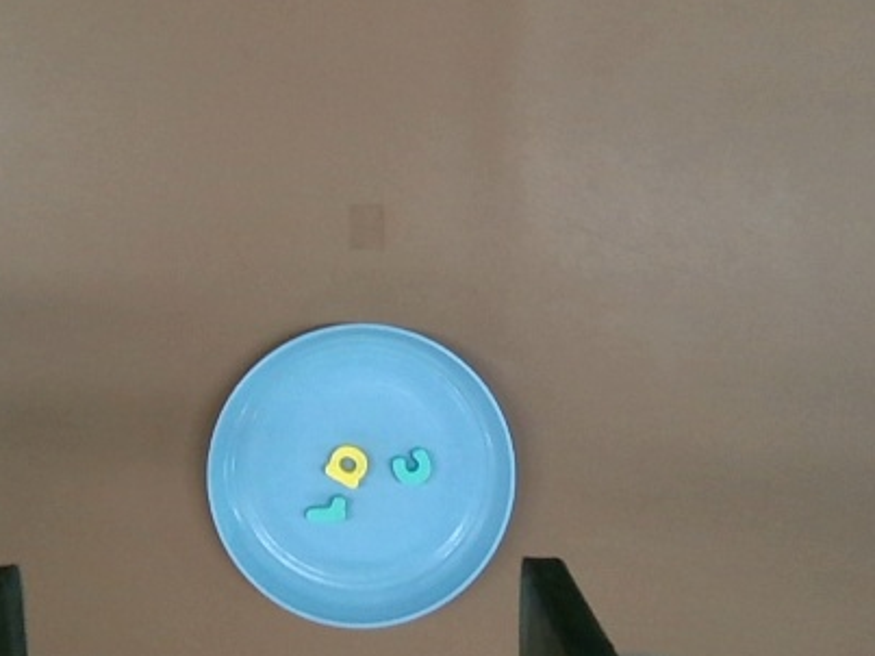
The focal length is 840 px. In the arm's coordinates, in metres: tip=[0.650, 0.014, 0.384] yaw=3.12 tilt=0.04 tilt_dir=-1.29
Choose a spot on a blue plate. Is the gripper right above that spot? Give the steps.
Blue plate: pixel (350, 548)
Spot straight below the gripper: (323, 333)
Gap right in the picture ≈ 0.015 m
Gap up in the picture ≈ -0.147 m
Picture right, in the arm's axes = (cos(yaw), sin(yaw)) = (cos(3.12), sin(3.12)) = (-1.000, 0.022)
Picture up, in the arm's axes = (-sin(yaw), cos(yaw)) = (-0.022, -1.000)
Move = gap right * picture right + gap up * picture up = 0.015 * (-1.000, 0.022) + (-0.147) * (-0.022, -1.000) = (-0.012, 0.147) m
New position = tip + move = (0.650, 0.014) + (-0.012, 0.147) = (0.638, 0.161) m
Distance to move = sqrt((-0.012)^2 + 0.147^2) = 0.147 m
Lined up (within 0.02 m)? 0.147 >= 0.02, so no
